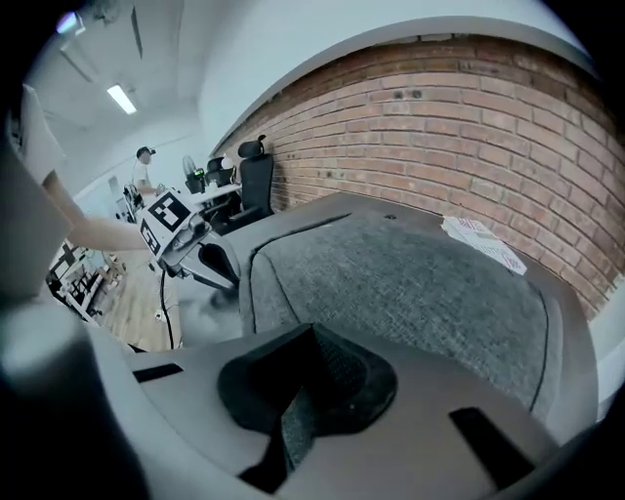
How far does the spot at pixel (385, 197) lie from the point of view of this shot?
Looks like 62.1 cm.
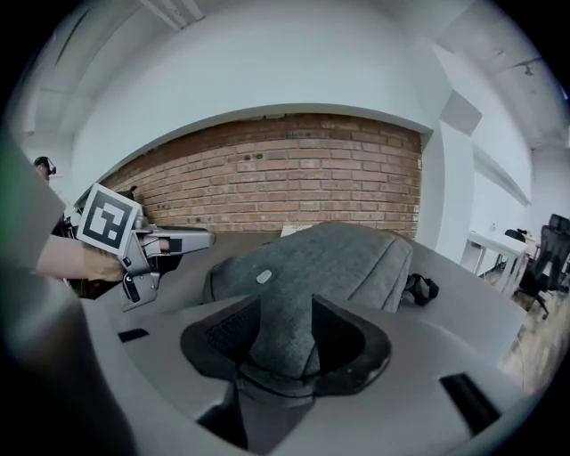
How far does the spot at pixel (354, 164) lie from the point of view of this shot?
Looks like 67.5 cm.
